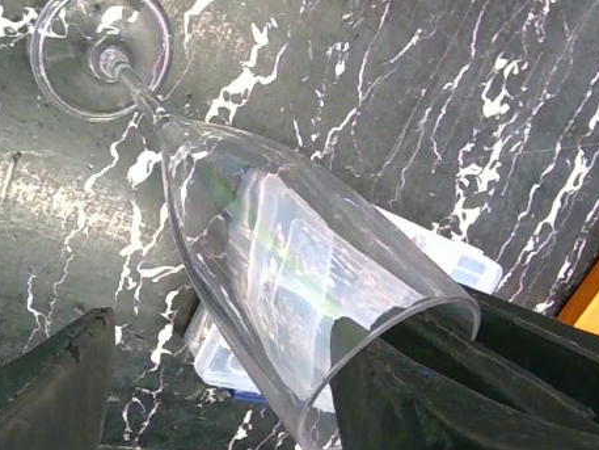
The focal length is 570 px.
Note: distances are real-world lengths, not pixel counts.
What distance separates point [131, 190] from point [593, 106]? 372 millimeters.
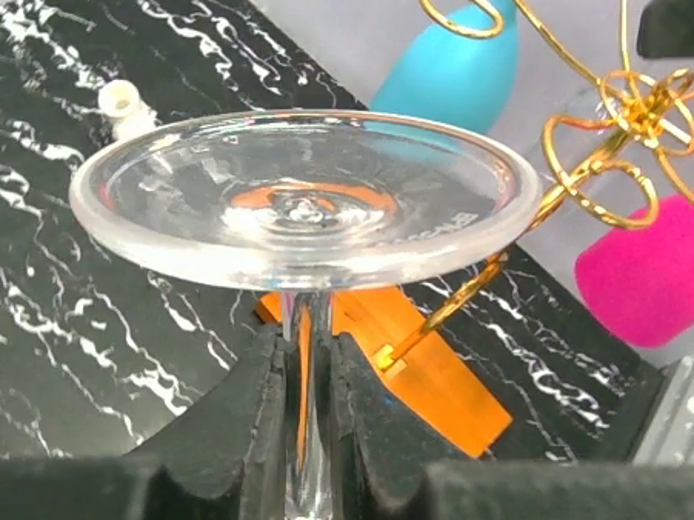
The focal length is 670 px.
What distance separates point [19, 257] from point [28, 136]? 123 millimeters.
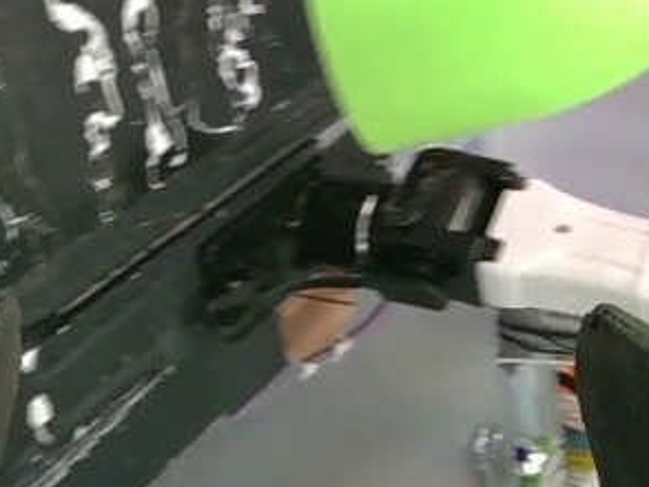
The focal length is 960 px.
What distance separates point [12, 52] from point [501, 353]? 610 millimeters.
